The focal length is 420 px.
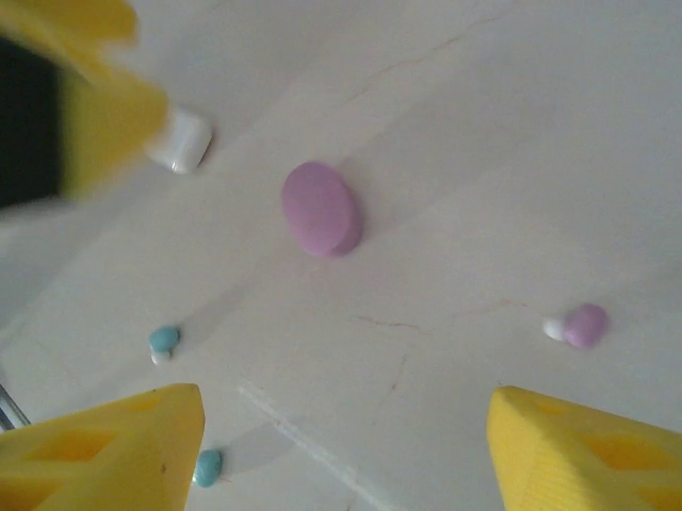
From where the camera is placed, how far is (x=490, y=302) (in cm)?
22.1

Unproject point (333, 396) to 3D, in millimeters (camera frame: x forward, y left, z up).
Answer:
(245, 3, -83)

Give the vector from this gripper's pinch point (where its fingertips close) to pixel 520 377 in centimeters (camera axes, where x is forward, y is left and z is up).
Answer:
(11.5, -9.0, -2.8)

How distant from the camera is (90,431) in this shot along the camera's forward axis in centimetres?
7.0

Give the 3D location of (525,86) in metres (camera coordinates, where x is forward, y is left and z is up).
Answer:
(0.236, -0.106, 0.096)

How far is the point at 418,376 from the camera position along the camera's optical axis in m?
0.229

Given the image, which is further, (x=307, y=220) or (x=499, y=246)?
(x=307, y=220)

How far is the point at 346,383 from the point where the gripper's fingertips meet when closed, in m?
0.155

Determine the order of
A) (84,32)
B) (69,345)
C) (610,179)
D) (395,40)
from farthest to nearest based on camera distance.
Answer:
1. (69,345)
2. (395,40)
3. (610,179)
4. (84,32)

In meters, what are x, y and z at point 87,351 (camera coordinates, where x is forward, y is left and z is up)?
(0.333, 0.201, -0.077)

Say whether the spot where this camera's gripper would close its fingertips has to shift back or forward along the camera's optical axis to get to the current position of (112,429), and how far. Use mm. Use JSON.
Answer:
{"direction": "back", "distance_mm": 24}

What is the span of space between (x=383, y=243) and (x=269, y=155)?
11.0 cm

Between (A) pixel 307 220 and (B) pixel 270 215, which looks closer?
(A) pixel 307 220

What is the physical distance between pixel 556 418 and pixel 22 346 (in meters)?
0.436

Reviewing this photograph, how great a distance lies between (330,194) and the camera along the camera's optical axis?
24.7 centimetres

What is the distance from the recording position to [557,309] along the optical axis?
0.208 m

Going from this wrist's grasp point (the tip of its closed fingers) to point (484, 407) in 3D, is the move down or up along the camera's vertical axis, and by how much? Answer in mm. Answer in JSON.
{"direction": "down", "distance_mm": 44}

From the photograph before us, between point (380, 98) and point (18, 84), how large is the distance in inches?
8.44

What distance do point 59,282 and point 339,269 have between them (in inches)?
10.52

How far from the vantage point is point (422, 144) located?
0.835 feet

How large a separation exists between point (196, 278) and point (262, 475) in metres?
0.140

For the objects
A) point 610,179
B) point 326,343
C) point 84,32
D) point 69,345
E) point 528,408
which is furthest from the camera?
point 69,345

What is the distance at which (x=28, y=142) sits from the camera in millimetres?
99

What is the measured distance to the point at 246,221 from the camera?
0.969ft

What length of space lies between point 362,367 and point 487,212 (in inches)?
4.43

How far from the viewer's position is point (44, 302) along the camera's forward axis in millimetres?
367

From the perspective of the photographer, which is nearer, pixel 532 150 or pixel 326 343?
pixel 532 150
